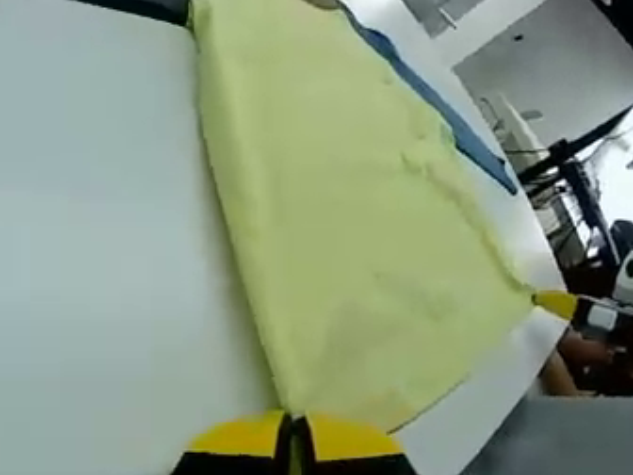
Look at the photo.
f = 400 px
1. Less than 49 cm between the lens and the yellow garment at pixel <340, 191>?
Yes.
